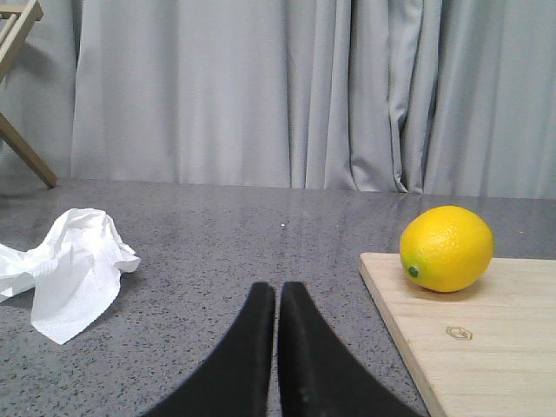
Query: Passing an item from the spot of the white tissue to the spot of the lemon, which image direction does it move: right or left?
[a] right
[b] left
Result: [a]
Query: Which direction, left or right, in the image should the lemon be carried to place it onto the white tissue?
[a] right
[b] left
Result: [b]
